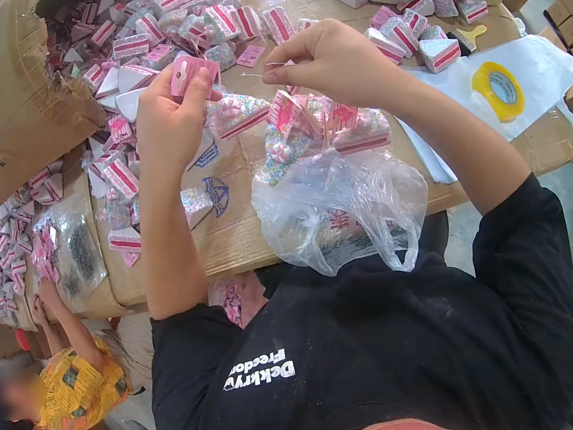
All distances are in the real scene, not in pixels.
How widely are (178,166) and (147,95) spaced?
0.08 metres

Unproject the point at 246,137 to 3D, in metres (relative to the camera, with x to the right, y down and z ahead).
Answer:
(-0.079, -0.154, 0.485)

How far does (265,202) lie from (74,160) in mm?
710

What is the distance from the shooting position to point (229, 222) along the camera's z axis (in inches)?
19.46

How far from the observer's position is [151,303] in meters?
0.31

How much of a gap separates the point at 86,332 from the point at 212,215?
24.56 inches

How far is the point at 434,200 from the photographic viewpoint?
1.424ft

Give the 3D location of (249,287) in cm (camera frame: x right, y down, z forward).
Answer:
(-13.9, 27.3, 92.0)

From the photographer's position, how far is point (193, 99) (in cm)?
21.8

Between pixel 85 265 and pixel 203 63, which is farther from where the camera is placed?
pixel 85 265

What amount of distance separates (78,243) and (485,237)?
0.95m

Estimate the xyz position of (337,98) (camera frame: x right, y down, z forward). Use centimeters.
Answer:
(4.5, -10.4, 20.6)

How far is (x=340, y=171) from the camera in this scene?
0.35 m

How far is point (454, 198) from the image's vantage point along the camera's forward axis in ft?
1.42

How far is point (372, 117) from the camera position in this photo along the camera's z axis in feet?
1.10

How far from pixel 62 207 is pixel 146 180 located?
725 millimetres

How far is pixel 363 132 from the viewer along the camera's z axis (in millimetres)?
341

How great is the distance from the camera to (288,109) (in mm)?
298

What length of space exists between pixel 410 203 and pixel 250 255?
0.31m
